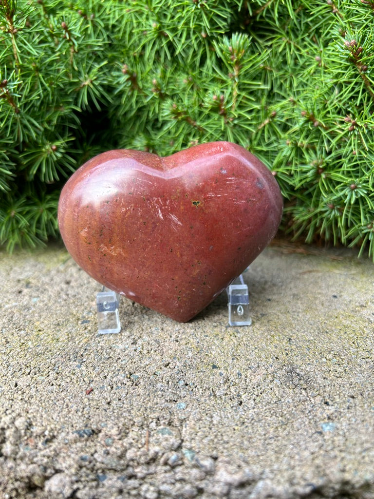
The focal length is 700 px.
- Where along the depth axis is the heart-shaped stone at pixel (170, 221), counting from the camera (centimeters)? Use a full sentence.
- The camera sees the heart-shaped stone at pixel (170, 221) at a depth of 22.6 centimeters.
- Where along the depth axis is the clear acrylic display stand at pixel (114, 297), counting from the camera (centimeters)? Use a full sentence.
- The camera sees the clear acrylic display stand at pixel (114, 297) at a depth of 24.2 centimeters.
- Looking at the clear acrylic display stand at pixel (114, 297), how wide is it (centimeters)? Use a full sentence.
- Edge to edge, the clear acrylic display stand at pixel (114, 297) spans 5.2 centimeters.
